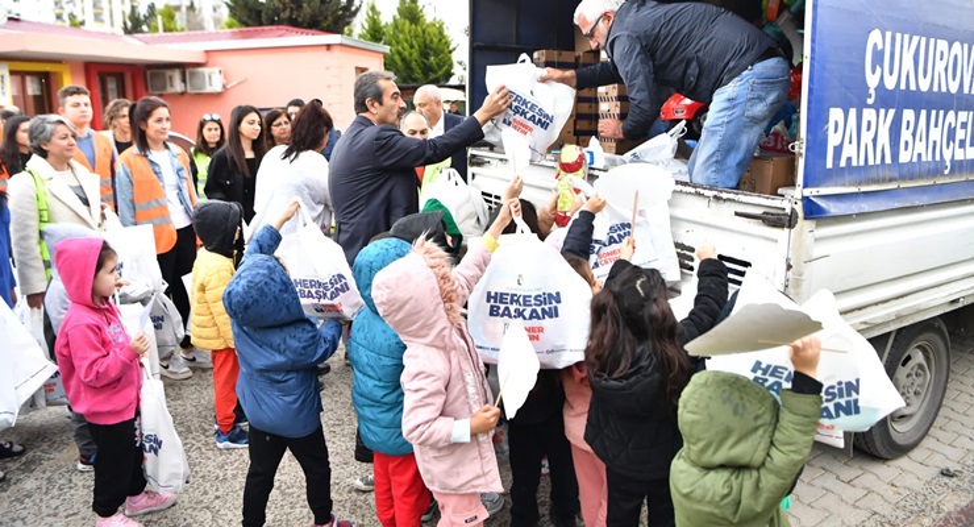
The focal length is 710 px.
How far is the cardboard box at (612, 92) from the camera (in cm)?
409.0
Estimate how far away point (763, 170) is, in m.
3.129
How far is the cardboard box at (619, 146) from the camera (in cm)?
415.2
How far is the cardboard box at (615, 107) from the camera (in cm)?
411.7
